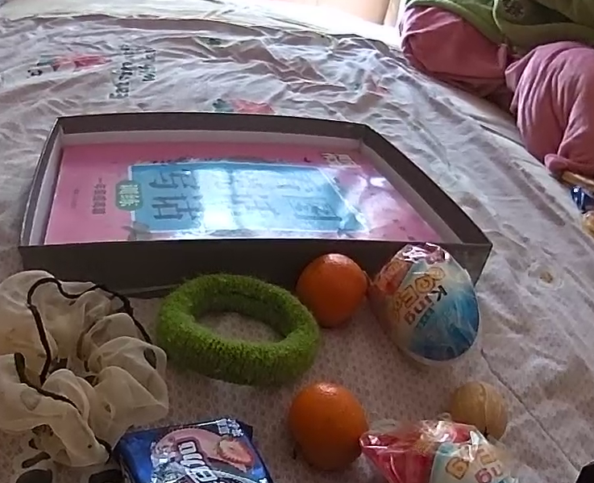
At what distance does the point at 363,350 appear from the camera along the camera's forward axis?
10.26 inches

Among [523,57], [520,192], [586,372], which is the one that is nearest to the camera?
[586,372]

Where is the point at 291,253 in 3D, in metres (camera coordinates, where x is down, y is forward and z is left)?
(0.007, 0.282, 0.003)

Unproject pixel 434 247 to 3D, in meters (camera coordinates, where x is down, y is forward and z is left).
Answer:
(0.001, 0.277, -0.079)

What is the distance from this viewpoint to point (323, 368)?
0.812 ft

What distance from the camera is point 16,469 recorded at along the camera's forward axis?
16.0 centimetres

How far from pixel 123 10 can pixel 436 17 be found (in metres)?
0.753

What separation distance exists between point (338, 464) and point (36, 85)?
55.2 cm

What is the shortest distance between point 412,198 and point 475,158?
0.236 metres

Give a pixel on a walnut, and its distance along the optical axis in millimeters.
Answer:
(479, 409), 223 millimeters

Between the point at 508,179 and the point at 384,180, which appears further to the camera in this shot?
the point at 508,179

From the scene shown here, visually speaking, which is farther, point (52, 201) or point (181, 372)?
point (52, 201)

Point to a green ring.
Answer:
(237, 328)

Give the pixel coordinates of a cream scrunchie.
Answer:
(54, 367)

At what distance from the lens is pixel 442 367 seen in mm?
266

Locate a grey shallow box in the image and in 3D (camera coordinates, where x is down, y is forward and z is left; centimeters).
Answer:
(255, 256), at (0.8, 27.5, 2.3)

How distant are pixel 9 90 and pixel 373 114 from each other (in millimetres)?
457

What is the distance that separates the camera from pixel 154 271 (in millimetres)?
261

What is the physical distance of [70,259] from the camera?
0.793 ft

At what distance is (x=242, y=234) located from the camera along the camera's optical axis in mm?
330

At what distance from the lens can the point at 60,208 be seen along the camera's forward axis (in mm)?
323
